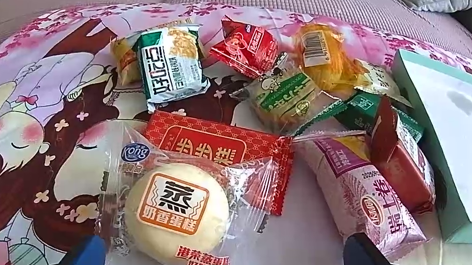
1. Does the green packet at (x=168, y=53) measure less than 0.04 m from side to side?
No
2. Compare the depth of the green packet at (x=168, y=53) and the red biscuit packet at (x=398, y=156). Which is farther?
The green packet
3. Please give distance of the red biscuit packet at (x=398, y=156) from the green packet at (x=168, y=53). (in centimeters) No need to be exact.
19 cm
